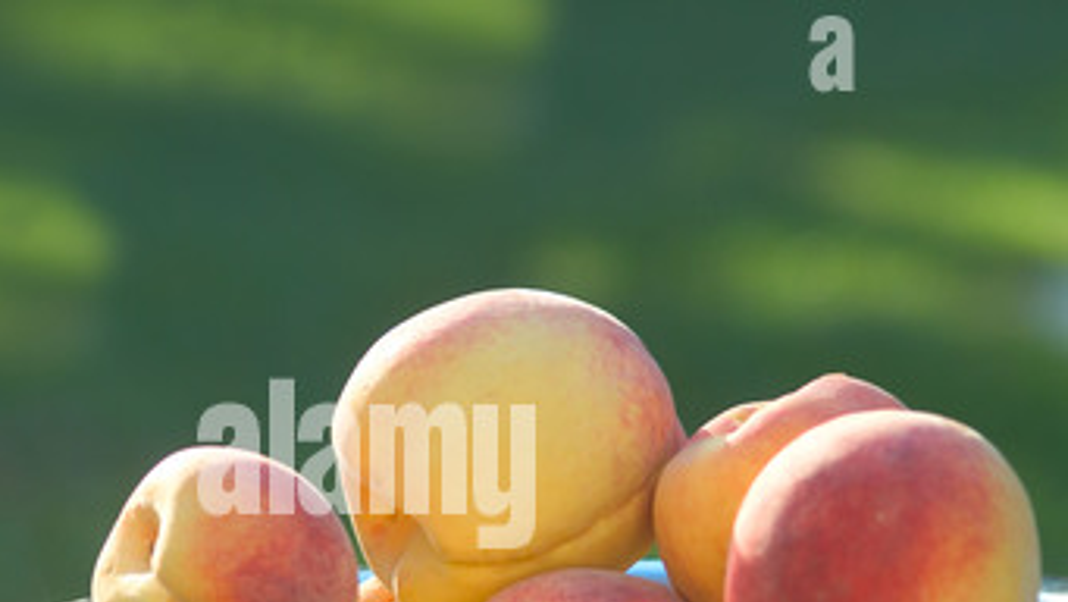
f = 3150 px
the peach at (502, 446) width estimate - 7.3 centimeters
